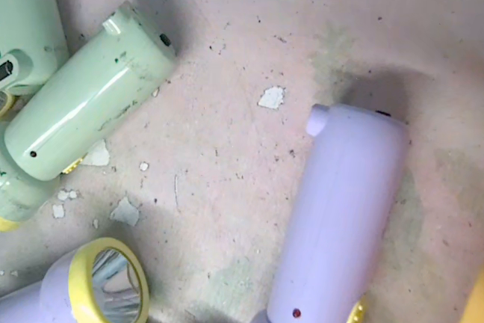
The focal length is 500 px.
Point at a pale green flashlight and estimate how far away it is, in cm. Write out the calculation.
Location: (9, 169)
Edge pixels: (36, 93), (90, 146)
Apparent size = √((90 − 36)² + (146 − 93)²) = 76 px
True size ≈ 3.4 cm
Depth = focal length × true size / apparent size = 500 × 3.4 / 76 = 22.4 cm
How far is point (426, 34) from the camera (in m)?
0.213
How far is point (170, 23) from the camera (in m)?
0.255
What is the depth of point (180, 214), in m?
0.253
